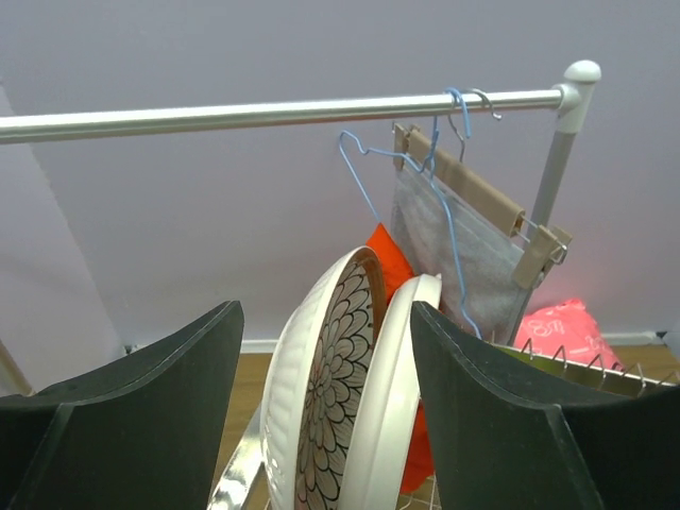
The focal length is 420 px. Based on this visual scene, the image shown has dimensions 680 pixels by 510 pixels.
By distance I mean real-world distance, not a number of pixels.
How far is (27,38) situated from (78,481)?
649 mm

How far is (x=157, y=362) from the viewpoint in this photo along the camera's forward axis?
91mm

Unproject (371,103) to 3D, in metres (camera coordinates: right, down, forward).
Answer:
(0.024, -0.133, 0.352)

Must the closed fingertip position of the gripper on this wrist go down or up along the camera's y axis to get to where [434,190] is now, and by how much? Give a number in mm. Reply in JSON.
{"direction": "up", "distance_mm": 97}

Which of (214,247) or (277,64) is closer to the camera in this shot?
(277,64)

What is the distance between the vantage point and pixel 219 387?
0.123m

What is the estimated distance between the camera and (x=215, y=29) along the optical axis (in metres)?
0.520

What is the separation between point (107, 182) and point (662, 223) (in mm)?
955

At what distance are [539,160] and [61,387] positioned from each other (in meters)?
0.717

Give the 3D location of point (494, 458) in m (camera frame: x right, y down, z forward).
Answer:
(0.026, 0.034, 0.070)

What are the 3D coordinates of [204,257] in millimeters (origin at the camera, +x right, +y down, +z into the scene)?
(-246, -4, 740)

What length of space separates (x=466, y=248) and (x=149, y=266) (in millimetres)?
571

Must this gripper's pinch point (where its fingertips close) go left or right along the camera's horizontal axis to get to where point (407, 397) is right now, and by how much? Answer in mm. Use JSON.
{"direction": "right", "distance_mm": 37}

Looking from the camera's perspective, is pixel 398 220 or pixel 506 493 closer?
pixel 506 493

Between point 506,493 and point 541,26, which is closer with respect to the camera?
point 506,493

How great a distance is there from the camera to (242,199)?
67.2cm

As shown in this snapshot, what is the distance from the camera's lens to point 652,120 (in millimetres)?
629

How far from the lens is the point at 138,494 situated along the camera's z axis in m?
0.077

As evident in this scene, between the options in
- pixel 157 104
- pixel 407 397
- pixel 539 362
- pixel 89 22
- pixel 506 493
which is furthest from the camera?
pixel 157 104

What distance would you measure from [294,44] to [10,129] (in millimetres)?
352

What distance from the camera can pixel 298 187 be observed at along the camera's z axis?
26.19 inches

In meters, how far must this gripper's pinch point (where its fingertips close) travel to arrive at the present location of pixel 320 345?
0.154

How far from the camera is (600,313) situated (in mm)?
884

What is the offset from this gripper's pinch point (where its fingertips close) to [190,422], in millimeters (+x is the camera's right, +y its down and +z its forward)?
(-31, 21, -48)

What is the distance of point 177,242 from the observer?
716 millimetres

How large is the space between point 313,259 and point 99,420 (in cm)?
69.1

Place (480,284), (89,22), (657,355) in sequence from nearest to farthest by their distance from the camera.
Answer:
(480,284), (89,22), (657,355)
